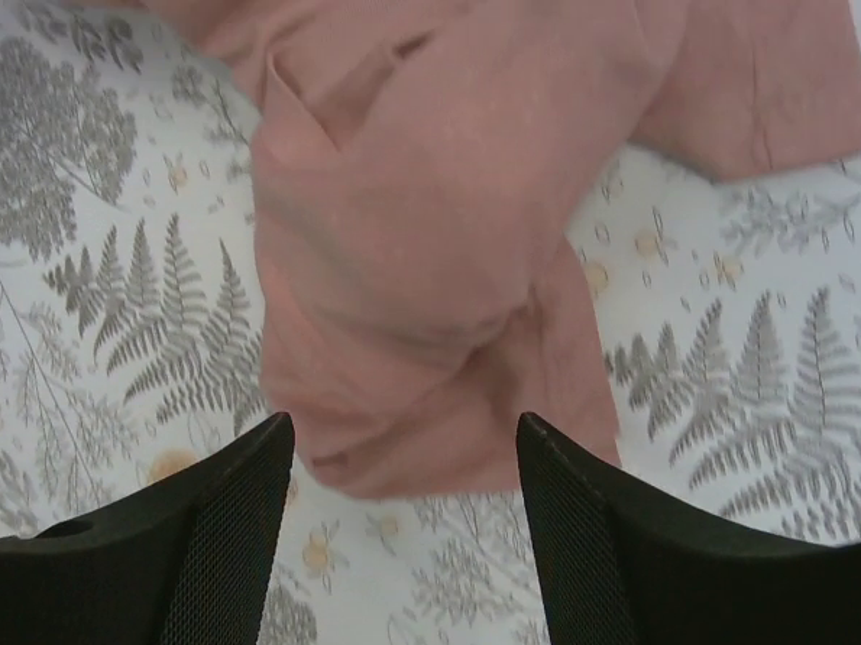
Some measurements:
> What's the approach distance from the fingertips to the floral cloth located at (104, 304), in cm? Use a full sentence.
The forward distance from the fingertips along the tool axis to the floral cloth located at (104, 304) is 12.7 centimetres.
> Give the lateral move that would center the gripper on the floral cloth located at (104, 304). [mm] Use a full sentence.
Measured sideways from the fingers, the position of the floral cloth located at (104, 304) is 158 millimetres left.
